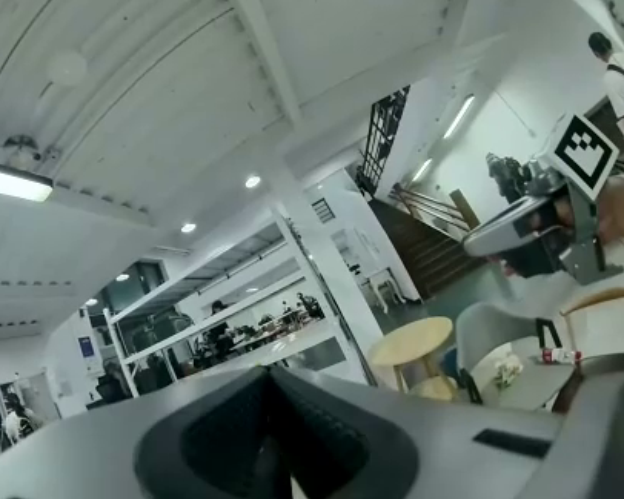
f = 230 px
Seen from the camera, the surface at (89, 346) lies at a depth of 342 cm.
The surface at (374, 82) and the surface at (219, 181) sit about 192 cm from each other.
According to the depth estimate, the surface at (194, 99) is 143 cm from the camera.
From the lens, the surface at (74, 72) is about 56 cm away.
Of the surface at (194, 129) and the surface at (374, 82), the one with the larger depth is the surface at (374, 82).
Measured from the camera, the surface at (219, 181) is 221 cm away.
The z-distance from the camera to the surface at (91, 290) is 244 cm.
